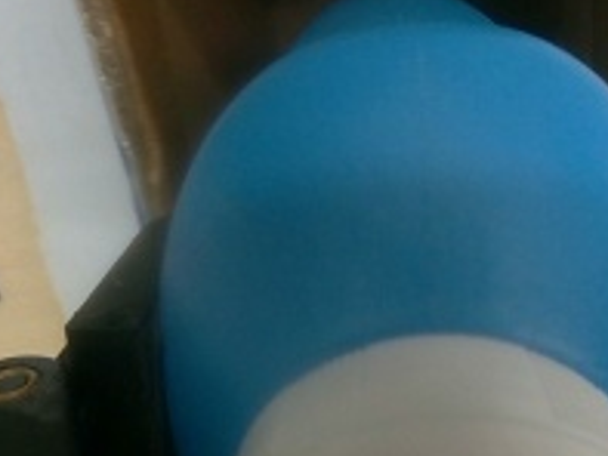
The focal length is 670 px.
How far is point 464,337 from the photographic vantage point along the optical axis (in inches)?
2.48

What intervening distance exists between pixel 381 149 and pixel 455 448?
1.26 inches

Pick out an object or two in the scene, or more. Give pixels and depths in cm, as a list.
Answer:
- box (189, 4): 16.1 cm
- blue bottle (421, 220): 6.7 cm

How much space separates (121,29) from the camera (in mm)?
121

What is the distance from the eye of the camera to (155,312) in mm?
81

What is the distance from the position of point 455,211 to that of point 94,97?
25.8cm

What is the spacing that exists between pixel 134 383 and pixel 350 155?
0.036 meters

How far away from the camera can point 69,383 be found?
7.5 centimetres

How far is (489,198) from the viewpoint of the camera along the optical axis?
6.7 cm

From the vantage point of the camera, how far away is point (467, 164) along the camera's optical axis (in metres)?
0.068

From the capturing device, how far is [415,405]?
5.4 cm

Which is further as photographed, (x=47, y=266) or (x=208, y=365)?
(x=47, y=266)

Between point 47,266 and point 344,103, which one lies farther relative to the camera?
point 47,266

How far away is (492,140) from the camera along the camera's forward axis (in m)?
0.069

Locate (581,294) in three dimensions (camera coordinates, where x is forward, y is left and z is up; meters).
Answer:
(0.067, -0.028, -0.007)

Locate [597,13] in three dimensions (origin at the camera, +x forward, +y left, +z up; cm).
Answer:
(13.2, -5.9, 4.3)

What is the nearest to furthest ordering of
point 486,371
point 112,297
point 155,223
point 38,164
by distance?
point 486,371 < point 112,297 < point 155,223 < point 38,164

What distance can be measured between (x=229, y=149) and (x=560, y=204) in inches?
1.45
